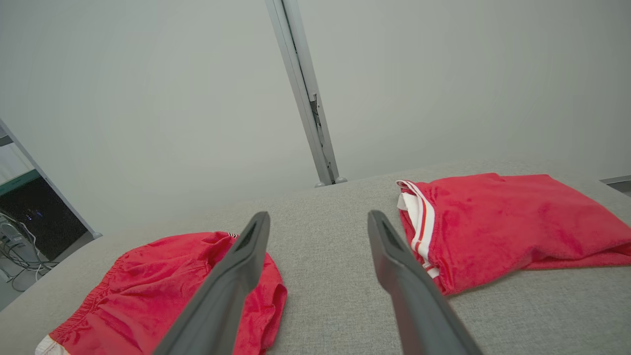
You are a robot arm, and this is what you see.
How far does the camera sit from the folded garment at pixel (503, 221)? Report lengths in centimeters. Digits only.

24.8

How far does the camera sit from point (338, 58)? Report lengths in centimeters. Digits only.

63.1

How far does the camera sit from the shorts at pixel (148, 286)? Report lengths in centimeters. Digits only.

29.2

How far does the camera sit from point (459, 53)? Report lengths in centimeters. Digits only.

59.2

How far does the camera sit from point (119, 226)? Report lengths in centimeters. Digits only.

94.5

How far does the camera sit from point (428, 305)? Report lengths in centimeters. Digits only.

6.7

